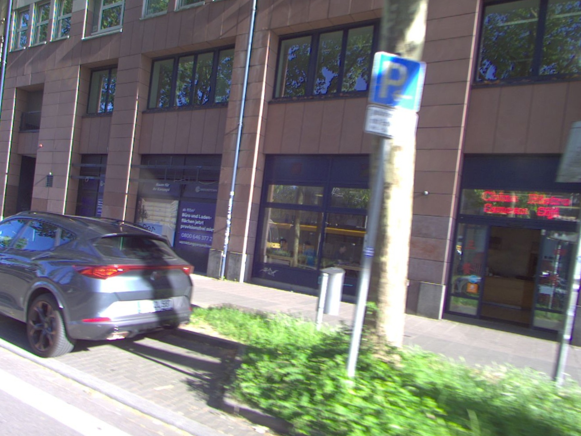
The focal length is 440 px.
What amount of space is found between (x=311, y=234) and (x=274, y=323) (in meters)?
11.4

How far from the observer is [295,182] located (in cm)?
1317

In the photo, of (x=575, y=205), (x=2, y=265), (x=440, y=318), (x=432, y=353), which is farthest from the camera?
(x=575, y=205)

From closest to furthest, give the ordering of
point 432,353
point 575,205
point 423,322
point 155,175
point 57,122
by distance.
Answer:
point 432,353, point 423,322, point 575,205, point 155,175, point 57,122

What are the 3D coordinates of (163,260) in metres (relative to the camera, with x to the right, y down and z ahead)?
(-1.48, 0.47, 4.99)

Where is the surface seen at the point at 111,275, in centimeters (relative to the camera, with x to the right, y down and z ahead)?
(-188, 57, 444)

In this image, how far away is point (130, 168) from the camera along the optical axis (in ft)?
52.6

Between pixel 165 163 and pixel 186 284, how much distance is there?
11.5 m

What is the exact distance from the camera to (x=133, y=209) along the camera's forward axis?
16.3m

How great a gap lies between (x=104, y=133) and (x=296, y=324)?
1415 cm

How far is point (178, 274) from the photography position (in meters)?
5.21

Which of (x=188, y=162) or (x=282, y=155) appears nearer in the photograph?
(x=282, y=155)

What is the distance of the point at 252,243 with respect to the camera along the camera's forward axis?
531 inches

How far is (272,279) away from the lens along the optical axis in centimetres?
1318

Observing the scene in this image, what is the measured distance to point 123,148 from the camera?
16.2 meters

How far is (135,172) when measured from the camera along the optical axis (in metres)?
16.3

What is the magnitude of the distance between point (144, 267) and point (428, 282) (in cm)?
765

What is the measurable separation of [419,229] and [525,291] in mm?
6412

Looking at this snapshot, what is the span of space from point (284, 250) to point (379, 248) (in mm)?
10340

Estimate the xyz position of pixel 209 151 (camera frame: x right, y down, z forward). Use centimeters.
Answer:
(-271, -214, 1463)

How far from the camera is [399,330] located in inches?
176

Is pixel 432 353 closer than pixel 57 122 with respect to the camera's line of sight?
Yes

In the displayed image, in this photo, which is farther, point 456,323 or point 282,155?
point 282,155
